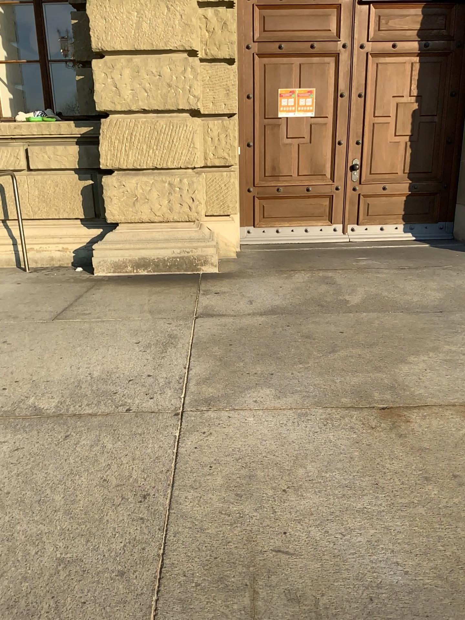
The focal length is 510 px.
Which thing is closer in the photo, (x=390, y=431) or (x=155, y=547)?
(x=155, y=547)

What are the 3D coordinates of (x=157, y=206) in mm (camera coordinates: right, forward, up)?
(-715, 4965, 939)

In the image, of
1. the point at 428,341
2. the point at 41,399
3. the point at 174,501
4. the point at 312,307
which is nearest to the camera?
the point at 174,501

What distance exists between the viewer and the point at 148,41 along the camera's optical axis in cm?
459

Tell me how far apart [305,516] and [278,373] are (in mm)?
1132

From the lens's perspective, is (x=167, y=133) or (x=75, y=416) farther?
(x=167, y=133)

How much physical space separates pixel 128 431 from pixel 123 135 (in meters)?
3.38

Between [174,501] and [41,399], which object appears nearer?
[174,501]

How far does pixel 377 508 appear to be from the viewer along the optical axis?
1.74 metres

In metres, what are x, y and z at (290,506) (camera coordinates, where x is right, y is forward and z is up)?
(0.20, 1.76, -0.69)

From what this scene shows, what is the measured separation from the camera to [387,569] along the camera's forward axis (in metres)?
1.50

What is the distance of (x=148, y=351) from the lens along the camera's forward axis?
10.2 ft

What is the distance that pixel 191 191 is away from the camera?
16.3 feet

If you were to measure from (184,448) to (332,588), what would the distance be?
0.85 m

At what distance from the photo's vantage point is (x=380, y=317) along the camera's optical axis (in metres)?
3.66

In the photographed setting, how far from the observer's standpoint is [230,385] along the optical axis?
266 centimetres

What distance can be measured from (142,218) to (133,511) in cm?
363

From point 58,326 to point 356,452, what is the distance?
7.59 feet

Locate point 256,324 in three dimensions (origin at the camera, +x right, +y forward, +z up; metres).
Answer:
(0.17, 3.55, -0.15)

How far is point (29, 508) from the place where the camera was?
178 centimetres

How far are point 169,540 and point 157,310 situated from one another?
240cm

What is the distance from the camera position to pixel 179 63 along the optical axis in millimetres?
4688

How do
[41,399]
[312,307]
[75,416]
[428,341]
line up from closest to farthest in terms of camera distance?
[75,416] → [41,399] → [428,341] → [312,307]
